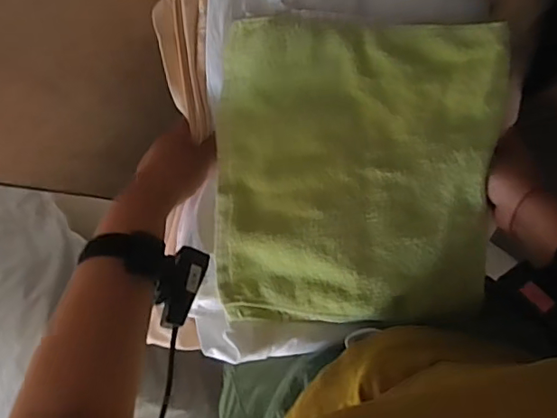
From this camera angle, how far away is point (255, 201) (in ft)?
1.658

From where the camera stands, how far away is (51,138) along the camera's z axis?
0.688m

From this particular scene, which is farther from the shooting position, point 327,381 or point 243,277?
point 243,277

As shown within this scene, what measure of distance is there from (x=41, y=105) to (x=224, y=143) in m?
0.251

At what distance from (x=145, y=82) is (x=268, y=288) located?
1.288ft

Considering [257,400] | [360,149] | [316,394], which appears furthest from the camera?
[257,400]

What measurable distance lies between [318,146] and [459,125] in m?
0.136

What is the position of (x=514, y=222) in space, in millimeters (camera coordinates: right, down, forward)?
(217, 12, 484)

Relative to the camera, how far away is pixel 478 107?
498 mm

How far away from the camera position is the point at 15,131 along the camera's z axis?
0.605 metres

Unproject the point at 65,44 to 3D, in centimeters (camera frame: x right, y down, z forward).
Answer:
(-22.9, -17.7, 55.5)

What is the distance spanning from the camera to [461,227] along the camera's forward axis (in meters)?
0.504

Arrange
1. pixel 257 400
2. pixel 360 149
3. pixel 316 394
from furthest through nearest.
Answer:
pixel 257 400, pixel 360 149, pixel 316 394

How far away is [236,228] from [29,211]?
0.737 meters

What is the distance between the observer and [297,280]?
0.508 metres

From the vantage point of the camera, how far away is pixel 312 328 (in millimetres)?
520

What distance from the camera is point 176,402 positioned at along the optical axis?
0.924m

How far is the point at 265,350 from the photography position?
0.509 metres

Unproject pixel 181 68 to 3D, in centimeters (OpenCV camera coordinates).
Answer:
(-10.4, -15.1, 55.4)

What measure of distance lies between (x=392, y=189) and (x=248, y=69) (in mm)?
180

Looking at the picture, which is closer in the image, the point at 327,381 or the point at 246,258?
the point at 327,381

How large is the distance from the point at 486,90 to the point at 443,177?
0.302ft

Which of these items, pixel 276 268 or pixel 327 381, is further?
pixel 276 268
